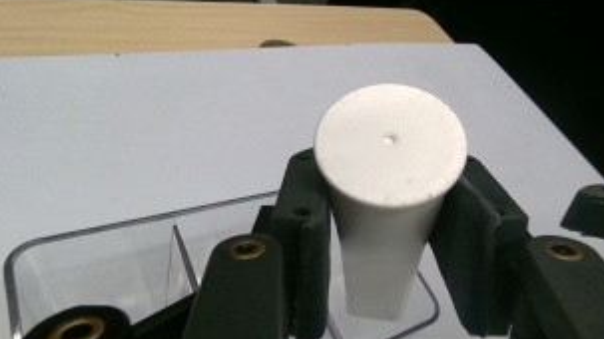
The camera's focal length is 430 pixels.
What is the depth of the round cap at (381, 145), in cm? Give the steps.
Physical size ≈ 3.2 cm
Edge pixels: (315, 145), (465, 145)
Size in pixels = 465 − 315 = 150 px
Distance from the camera = focal length × physical size ÷ size in pixels = 430 × 3.2 ÷ 150 = 9.2 cm
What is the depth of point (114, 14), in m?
0.359
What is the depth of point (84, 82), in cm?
28.0
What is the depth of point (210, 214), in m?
0.144
